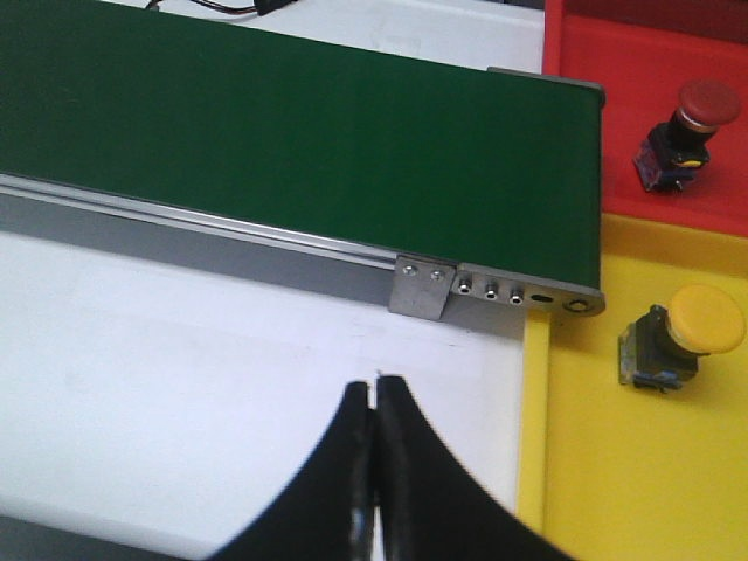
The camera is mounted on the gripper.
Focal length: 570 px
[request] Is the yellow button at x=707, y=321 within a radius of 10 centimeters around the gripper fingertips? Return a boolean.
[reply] False
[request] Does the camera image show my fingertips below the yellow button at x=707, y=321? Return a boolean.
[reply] True
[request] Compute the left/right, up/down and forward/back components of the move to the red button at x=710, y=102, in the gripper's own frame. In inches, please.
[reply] right: 8.3, up: 1.6, forward: 11.2
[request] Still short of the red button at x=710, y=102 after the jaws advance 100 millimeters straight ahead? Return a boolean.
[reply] True
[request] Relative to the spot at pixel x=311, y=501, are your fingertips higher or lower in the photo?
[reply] Higher
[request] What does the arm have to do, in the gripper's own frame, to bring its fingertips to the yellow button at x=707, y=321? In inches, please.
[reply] right: 6.6, down: 2.3, forward: 6.6
